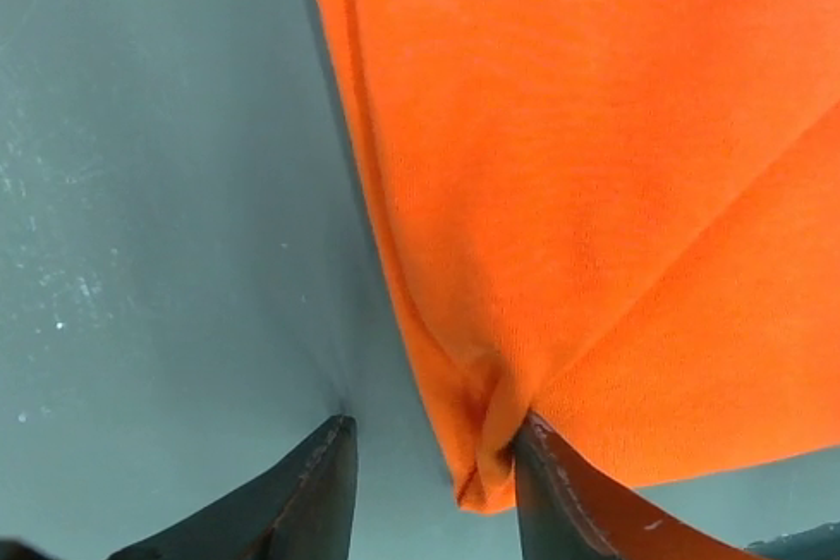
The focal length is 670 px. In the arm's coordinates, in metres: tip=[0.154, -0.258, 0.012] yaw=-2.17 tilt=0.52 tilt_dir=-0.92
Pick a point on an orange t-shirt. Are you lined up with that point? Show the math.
Orange t-shirt: at (665, 157)
Where the gripper would land: (432, 429)
Error right in the image ≈ 0.047 m
Error up in the image ≈ 0.057 m
Image right, in the arm's axes = (cos(yaw), sin(yaw)) = (cos(-2.17), sin(-2.17)) = (-0.564, -0.826)
Image up, in the arm's axes = (-sin(yaw), cos(yaw)) = (0.826, -0.564)
Move = error right × image right + error up × image up = 0.047 × (-0.564, -0.826) + 0.057 × (0.826, -0.564) = (0.021, -0.071) m
Target = tip + move = (0.154, -0.258) + (0.021, -0.071) = (0.175, -0.329) m
Distance to move = √(0.021² + (-0.071)²) = 0.074 m
Lined up (within 0.02 m)? 0.074 ≥ 0.02, so no
